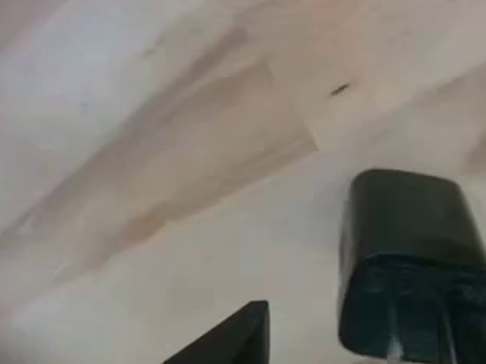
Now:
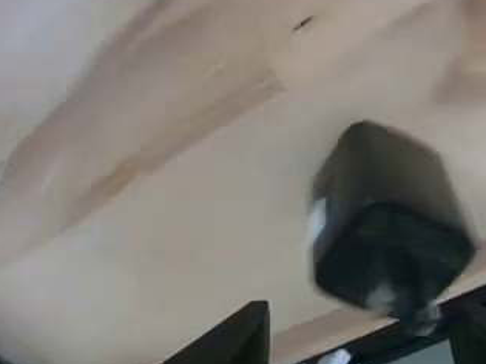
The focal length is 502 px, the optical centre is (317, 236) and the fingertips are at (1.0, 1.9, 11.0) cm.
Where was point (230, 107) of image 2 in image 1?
[264, 163]
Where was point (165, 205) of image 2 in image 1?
[193, 252]
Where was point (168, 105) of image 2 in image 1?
[203, 159]
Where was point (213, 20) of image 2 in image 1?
[253, 83]
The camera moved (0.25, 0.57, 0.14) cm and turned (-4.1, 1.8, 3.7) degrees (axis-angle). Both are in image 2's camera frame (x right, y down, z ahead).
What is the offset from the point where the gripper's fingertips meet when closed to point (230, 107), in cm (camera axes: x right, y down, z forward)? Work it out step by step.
Match in image 1: (264, 163)
Lens distortion: small
Without the rotation = (264, 163) rotated by (4.1, -1.8, -3.7) degrees = (241, 130)
Shift in y = 130 − 107 = 23 px
Pixels from centre = 130 − 236 = -106 px
Depth = (focal length × move down − pixels from centre × move ahead) ÷ shift = (502 × 0.57 − (-106) × 0.14) ÷ 23 = (286.14 − (-14.84)) ÷ 23 = 300.98 ÷ 23 = 13.1 cm
Right of the camera = (x − centre x) × depth ÷ focal length = (230 − 317) × 13.1 ÷ 502 = -2.3 cm
Down from the camera = (y − centre y) × depth ÷ focal length = (107 − 236) × 13.1 ÷ 502 = -3.4 cm
From the fingertips = (right, down, depth) − fingertips = (-2.3, -3.4, 13.1) − (1.0, 1.9, 11.0) = (-3.3, -5.3, 2.1) cm
Between the fingers? no
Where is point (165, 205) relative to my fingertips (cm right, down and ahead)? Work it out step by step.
Match in image 1: (193, 252)
Lens distortion: small
Without the rotation = (193, 252) rotated by (4.1, -1.8, -3.7) degrees = (176, 225)
Shift in y = 225 − 205 = 20 px
Pixels from centre = 225 − 236 = -11 px
Depth = (focal length × move down − pixels from centre × move ahead) ÷ shift = (502 × 0.57 − (-11) × 0.14) ÷ 20 = (286.14 − (-1.54)) ÷ 20 = 287.68 ÷ 20 = 14.4 cm
Right of the camera = (x − centre x) × depth ÷ focal length = (165 − 317) × 14.4 ÷ 502 = -4.4 cm
Down from the camera = (y − centre y) × depth ÷ focal length = (205 − 236) × 14.4 ÷ 502 = -0.9 cm
From the fingertips = (right, down, depth) − fingertips = (-4.4, -0.9, 14.4) − (1.0, 1.9, 11.0) = (-5.4, -2.8, 3.4) cm
Between the fingers? no
